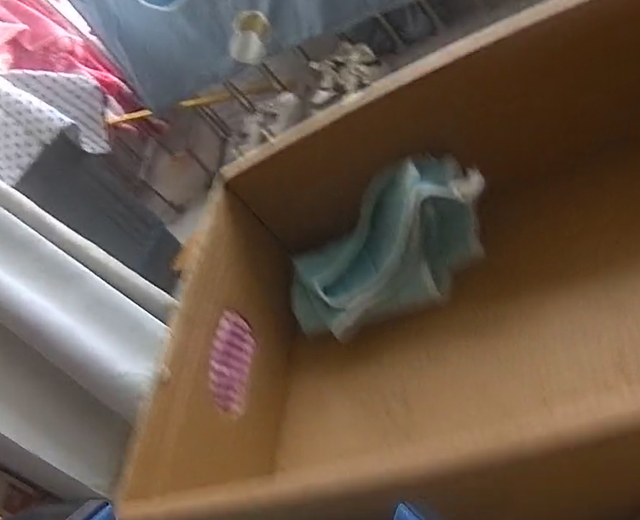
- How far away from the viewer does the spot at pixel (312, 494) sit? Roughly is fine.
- 23 cm
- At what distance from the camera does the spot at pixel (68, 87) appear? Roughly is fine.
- 151 cm
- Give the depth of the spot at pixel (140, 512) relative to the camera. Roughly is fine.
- 28 cm
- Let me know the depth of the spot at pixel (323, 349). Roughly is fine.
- 45 cm
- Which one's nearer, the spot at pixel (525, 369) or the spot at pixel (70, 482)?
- The spot at pixel (525, 369)
